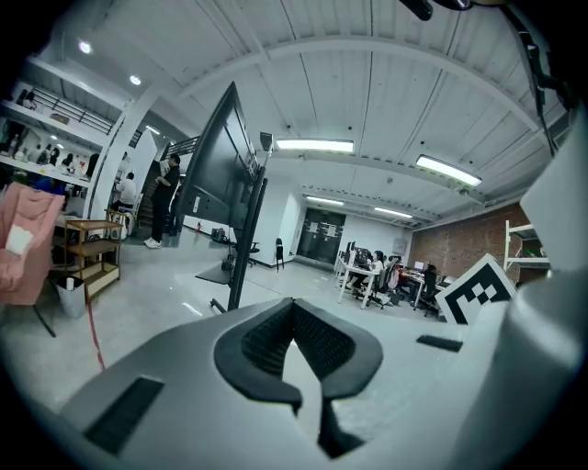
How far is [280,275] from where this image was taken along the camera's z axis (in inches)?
136.88

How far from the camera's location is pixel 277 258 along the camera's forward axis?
3882 millimetres

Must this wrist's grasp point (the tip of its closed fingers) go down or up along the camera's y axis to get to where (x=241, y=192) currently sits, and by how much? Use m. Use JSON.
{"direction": "up", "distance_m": 0.338}

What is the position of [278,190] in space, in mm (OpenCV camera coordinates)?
(-410, -1330, 4130)

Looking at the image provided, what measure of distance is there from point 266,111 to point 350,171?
86.54 inches

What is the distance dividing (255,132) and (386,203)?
4.20 metres

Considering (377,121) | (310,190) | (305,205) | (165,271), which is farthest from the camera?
(305,205)

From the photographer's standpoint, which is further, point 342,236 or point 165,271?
point 342,236

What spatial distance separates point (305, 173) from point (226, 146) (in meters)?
3.45

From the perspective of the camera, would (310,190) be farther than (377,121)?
Yes

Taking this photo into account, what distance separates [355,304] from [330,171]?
3138 millimetres

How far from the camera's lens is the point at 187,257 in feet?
8.53

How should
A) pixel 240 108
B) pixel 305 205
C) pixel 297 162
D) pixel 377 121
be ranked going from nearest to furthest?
pixel 240 108 < pixel 377 121 < pixel 297 162 < pixel 305 205

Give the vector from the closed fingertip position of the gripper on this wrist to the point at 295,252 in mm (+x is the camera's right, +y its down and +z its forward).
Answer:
(115, 704, 5308)

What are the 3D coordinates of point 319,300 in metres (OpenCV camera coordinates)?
(0.511, 1.271, 2.454)

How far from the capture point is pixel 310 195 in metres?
4.72

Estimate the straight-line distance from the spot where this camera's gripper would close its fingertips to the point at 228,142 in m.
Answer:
0.77

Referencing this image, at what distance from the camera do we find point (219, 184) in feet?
2.07

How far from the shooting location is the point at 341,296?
8.251ft

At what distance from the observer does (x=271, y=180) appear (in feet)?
13.79

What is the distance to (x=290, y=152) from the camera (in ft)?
9.13

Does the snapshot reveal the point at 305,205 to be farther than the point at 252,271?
Yes

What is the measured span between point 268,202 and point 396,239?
484.8 cm

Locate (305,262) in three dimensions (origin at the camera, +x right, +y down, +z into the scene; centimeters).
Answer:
(52.3, 116.1, 540.1)

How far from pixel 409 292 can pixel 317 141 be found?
16.536 feet

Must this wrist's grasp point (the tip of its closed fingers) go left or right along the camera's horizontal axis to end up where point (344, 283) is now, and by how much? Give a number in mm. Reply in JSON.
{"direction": "right", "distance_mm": 1012}

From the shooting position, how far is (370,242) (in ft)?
15.66
